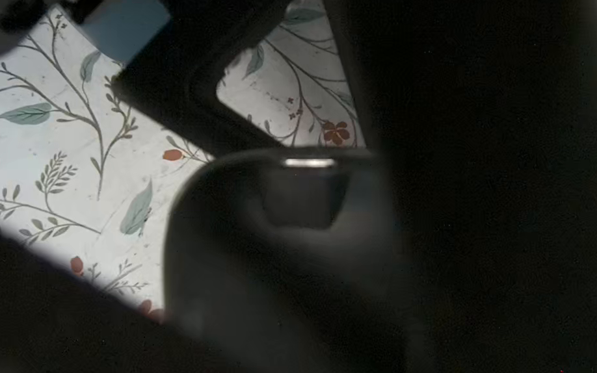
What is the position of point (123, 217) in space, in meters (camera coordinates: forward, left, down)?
(0.235, 0.090, 0.015)

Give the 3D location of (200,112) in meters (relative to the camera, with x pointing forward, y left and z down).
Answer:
(0.110, 0.023, -0.017)

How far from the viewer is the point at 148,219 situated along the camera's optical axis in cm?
23.3

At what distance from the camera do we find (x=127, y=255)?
225mm

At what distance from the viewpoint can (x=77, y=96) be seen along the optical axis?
10.90 inches

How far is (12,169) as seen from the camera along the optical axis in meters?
0.26

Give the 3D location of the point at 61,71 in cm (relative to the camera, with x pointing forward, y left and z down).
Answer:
(28.7, 14.6, -6.6)

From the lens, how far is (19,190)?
251mm

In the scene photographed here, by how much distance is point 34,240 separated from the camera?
23.5 centimetres

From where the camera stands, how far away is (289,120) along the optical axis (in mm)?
251

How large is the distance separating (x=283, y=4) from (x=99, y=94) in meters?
0.21

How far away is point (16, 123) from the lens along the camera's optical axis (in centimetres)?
27.2

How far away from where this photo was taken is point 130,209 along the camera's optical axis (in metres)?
0.24
